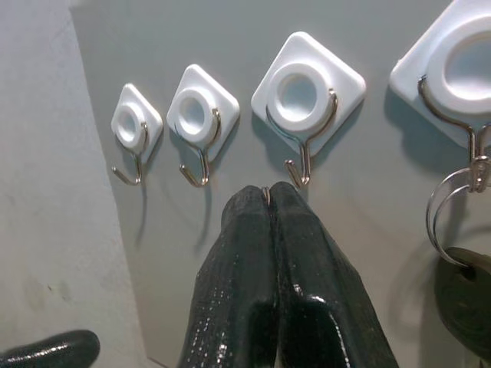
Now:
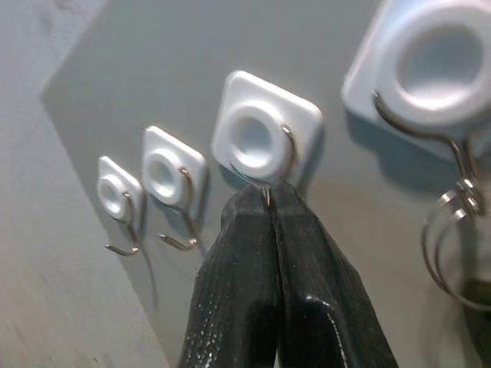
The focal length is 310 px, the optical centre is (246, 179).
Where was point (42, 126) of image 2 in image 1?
[62, 40]
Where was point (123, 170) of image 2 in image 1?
[147, 101]
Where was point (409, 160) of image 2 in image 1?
[430, 140]
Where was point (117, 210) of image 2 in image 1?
[130, 139]
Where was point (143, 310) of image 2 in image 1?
[122, 243]
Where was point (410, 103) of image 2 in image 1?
[447, 92]
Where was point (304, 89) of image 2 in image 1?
[357, 61]
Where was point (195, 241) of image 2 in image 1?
[206, 181]
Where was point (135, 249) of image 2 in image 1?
[138, 180]
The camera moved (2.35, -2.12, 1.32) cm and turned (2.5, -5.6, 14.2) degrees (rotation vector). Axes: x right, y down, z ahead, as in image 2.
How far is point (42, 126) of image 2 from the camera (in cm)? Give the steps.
Same point in image 1: (62, 40)
Lens distortion: small
Corrected for the turn = (62, 40) rotated by (-2.5, 5.6, -14.2) degrees = (79, 105)
Shift in x = 79 - 42 = 37 px
Pixels from centre = 79 - 246 = -167 px
Depth = (focal length * move right - pixels from centre * move ahead) / shift = (310 * 2.35 - (-167) * 1.32) / 37 = (728.5 - (-220.44)) / 37 = 948.94 / 37 = 25.6 cm
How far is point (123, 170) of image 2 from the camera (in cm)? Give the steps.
Same point in image 1: (147, 101)
Lens distortion: small
Corrected for the turn = (147, 101) rotated by (-2.5, 5.6, -14.2) degrees = (166, 139)
Shift in x = 166 - 123 = 43 px
Pixels from centre = 166 - 246 = -80 px
Depth = (focal length * move right - pixels from centre * move ahead) / shift = (310 * 2.35 - (-80) * 1.32) / 43 = (728.5 - (-105.6)) / 43 = 834.1 / 43 = 19.4 cm
